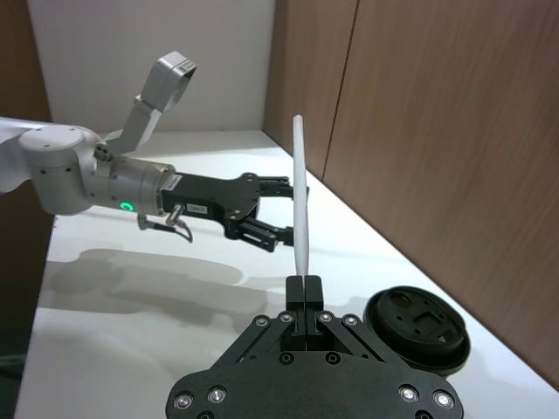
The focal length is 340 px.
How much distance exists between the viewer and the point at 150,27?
78.7 cm

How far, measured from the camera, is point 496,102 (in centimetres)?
38.4

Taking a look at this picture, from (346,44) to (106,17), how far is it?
534mm

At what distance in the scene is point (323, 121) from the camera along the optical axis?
0.70 meters

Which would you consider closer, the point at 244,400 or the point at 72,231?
the point at 244,400

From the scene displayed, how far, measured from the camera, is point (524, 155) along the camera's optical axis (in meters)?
0.37

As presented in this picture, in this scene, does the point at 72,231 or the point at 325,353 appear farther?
the point at 72,231

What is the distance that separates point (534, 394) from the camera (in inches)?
14.08

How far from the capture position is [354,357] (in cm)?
11.9

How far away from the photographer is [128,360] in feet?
1.09

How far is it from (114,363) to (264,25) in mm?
833

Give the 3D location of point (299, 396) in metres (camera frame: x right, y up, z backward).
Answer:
(0.006, -0.058, -0.106)

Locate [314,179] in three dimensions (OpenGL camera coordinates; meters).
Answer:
(0.070, 0.065, -0.740)

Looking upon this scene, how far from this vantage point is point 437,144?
46.3cm

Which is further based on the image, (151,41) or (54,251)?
(151,41)

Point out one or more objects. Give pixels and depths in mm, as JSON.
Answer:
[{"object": "long white straw", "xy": [301, 201], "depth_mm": 204}, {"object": "black lidded cup", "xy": [417, 327], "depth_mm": 282}]

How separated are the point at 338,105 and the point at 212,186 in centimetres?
37.3

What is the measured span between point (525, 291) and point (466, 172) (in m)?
0.15
